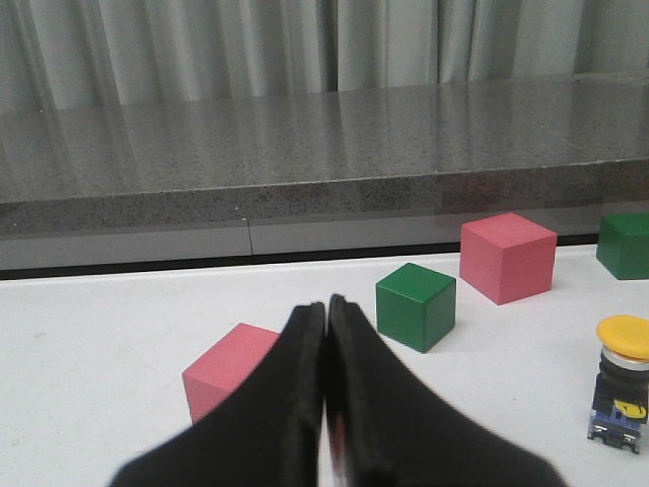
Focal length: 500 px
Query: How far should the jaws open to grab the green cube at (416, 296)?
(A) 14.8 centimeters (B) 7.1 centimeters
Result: (B) 7.1 centimeters
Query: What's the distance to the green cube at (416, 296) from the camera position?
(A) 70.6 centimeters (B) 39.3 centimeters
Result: (B) 39.3 centimeters
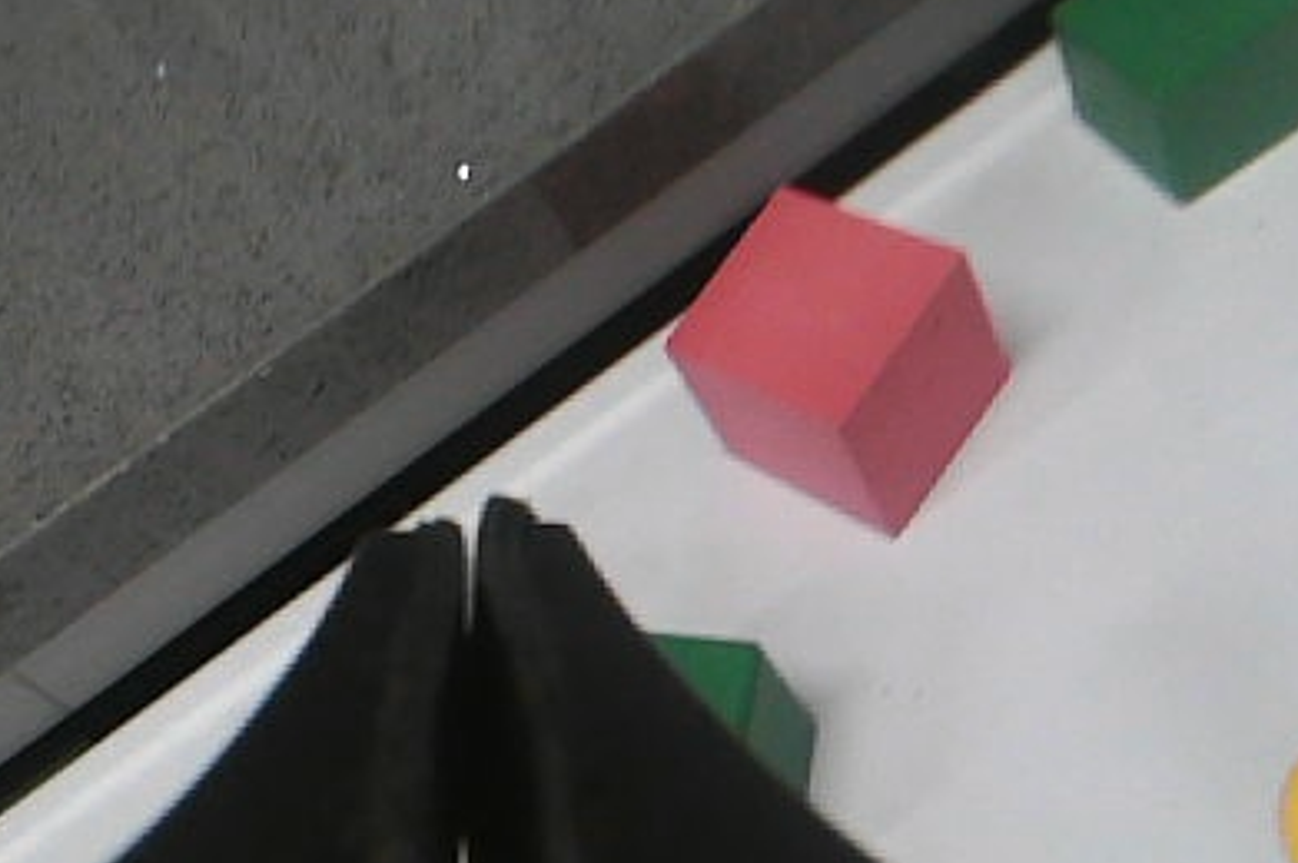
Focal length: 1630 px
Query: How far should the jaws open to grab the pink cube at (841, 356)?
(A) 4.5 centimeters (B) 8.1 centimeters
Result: (B) 8.1 centimeters
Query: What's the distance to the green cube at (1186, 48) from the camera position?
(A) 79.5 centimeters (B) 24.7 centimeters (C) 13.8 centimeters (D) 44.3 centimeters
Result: (D) 44.3 centimeters
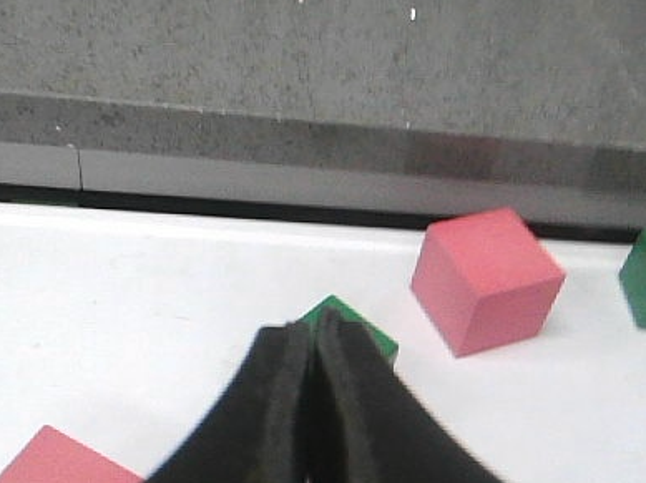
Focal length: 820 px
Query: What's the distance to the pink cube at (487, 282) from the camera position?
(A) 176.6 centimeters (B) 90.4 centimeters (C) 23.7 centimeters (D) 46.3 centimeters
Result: (D) 46.3 centimeters
